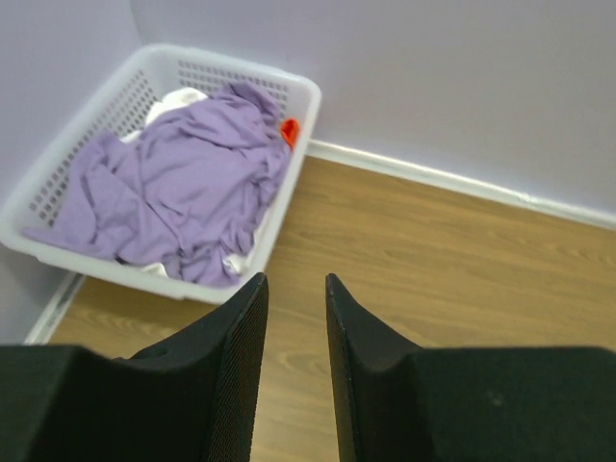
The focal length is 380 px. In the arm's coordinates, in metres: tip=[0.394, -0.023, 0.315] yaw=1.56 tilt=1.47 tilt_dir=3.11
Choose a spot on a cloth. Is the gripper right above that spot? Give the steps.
Cloth: at (178, 197)
Going straight down, the gripper lands at: (268, 411)
Error right in the picture ≈ -0.116 m
Error up in the picture ≈ 0.207 m
Picture right, in the arm's axes = (cos(yaw), sin(yaw)) = (cos(1.56), sin(1.56)) = (0.011, 1.000)
Picture up, in the arm's axes = (-sin(yaw), cos(yaw)) = (-1.000, 0.011)
Move = error right * picture right + error up * picture up = -0.116 * (0.011, 1.000) + 0.207 * (-1.000, 0.011) = (-0.208, -0.114) m
Goal = tip + move = (0.394, -0.023) + (-0.208, -0.114) = (0.186, -0.137) m
Length of the move = sqrt((-0.208)^2 + (-0.114)^2) = 0.237 m
Lined up (within 0.02 m)? 0.237 >= 0.02, so no
